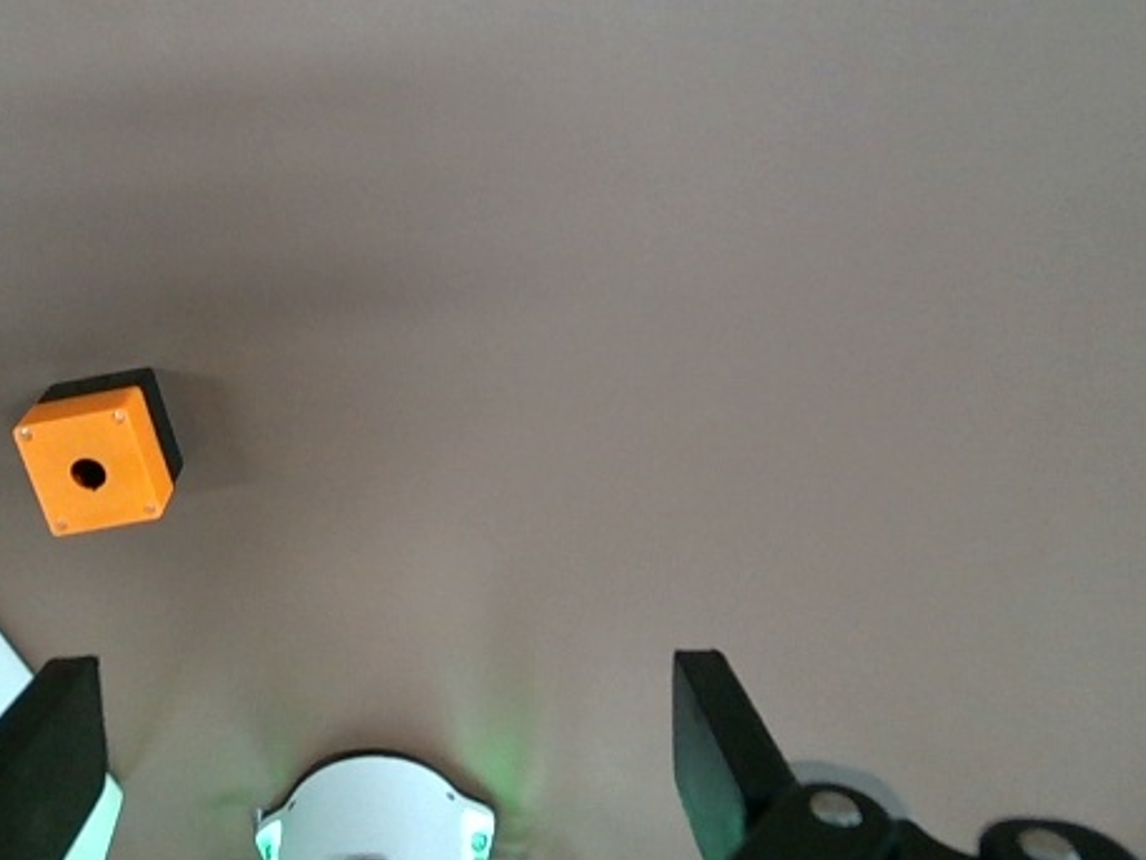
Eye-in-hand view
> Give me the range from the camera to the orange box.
58.8cm.
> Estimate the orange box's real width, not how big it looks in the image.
8.8cm.
